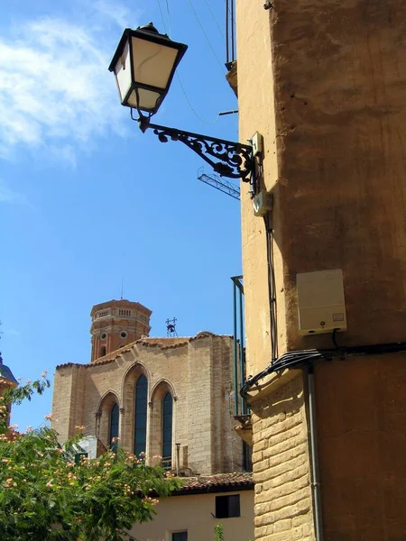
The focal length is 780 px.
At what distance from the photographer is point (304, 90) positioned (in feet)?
19.5

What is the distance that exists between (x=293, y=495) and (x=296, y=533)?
0.77 feet

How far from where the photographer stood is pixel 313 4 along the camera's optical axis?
20.2 feet

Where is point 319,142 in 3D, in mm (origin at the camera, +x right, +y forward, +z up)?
(860, 5746, 946)

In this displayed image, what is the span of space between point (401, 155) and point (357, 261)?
87 cm

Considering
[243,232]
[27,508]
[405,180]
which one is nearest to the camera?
[405,180]

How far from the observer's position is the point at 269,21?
628cm

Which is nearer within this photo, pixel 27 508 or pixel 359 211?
pixel 359 211

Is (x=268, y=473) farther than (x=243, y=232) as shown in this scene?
No

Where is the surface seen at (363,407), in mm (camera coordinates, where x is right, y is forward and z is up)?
(1013, 4941, -865)

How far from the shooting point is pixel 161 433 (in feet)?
122

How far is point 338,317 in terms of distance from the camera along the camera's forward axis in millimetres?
5094

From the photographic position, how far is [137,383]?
4012cm

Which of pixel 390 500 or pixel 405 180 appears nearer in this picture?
pixel 390 500

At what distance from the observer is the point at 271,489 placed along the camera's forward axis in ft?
17.4

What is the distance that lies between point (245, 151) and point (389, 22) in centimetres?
146

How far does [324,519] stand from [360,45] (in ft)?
11.4

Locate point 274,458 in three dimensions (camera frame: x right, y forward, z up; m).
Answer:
(0.49, 5.33, -1.28)

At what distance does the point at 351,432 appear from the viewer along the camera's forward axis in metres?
4.89

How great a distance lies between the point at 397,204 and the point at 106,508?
8431 millimetres

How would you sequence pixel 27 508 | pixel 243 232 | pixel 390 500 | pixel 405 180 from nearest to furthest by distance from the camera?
pixel 390 500
pixel 405 180
pixel 243 232
pixel 27 508

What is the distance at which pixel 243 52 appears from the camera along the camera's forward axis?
6.94 meters

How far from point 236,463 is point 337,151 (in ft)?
97.5
